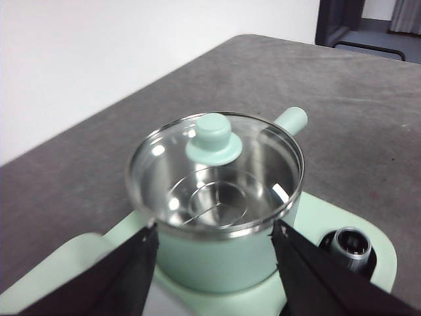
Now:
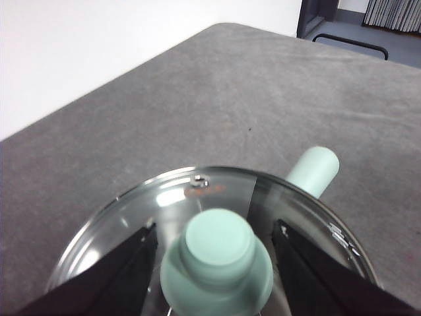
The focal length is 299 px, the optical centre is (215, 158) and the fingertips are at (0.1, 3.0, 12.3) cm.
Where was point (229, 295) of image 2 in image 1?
[219, 151]
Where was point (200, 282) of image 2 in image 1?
[204, 140]
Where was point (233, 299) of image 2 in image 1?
[221, 153]
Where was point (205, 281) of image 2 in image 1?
[206, 139]
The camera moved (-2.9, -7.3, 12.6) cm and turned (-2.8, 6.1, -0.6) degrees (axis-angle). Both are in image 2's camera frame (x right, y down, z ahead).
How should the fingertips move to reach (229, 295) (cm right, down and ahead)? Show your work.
In image 1: (219, 151)
Lens distortion: small
Corrected for the turn = (219, 151) rotated by (2.8, -6.1, 0.6) degrees = (187, 136)
Parallax in y = 136 - 295 = -159 px
Pixels from centre = 136 - 158 = -22 px
Depth = (focal length · move down - pixels from centre · move ahead) / parallax = (299 · (-7.3) - (-22) · 12.6) / (-159) = (-2182.7 - (-277.2)) / (-159) = -1905.5 / (-159) = 12.0 cm
Right of the camera = (x - centre x) · depth / focal length = (229 - 215) · 12.0 / 299 = 0.6 cm
Down from the camera = (y - centre y) · depth / focal length = (295 - 158) · 12.0 / 299 = 5.5 cm
From the fingertips = (right, down, depth) - fingertips = (0.6, 5.5, 12.0) - (0.1, 3.0, 12.3) = (0.5, 2.5, -0.3) cm
Between the fingers? no
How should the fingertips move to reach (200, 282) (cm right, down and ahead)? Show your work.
In image 1: (204, 140)
Lens distortion: small
Corrected for the turn = (204, 140) rotated by (2.8, -6.1, 0.6) degrees = (172, 125)
Parallax in y = 125 - 282 = -157 px
Pixels from centre = 125 - 158 = -33 px
Depth = (focal length · move down - pixels from centre · move ahead) / parallax = (299 · (-7.3) - (-33) · 12.6) / (-157) = (-2182.7 - (-415.8)) / (-157) = -1766.9 / (-157) = 11.3 cm
Right of the camera = (x - centre x) · depth / focal length = (200 - 215) · 11.3 / 299 = -0.6 cm
Down from the camera = (y - centre y) · depth / focal length = (282 - 158) · 11.3 / 299 = 4.7 cm
From the fingertips = (right, down, depth) - fingertips = (-0.6, 4.7, 11.3) - (0.1, 3.0, 12.3) = (-0.7, 1.7, -1.0) cm
Between the fingers? maybe
